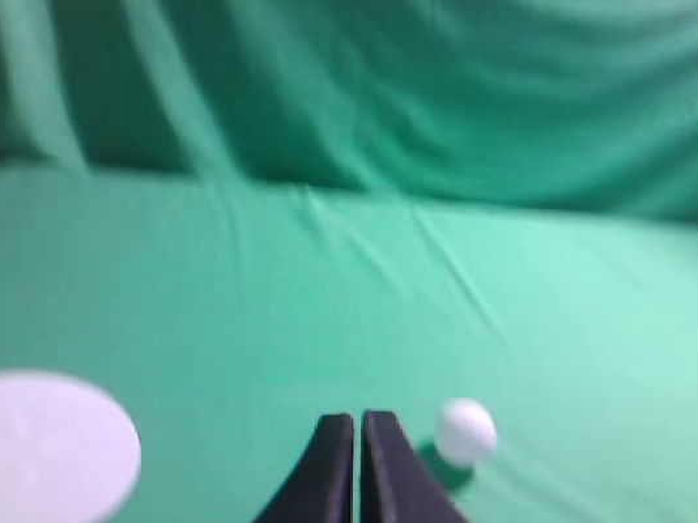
* **hand lateral shift for the flat white plate at column 26, row 458 (meters; positive means right):** -0.177
* **claw tip to the ball at column 467, row 430 distance (meters):** 0.292
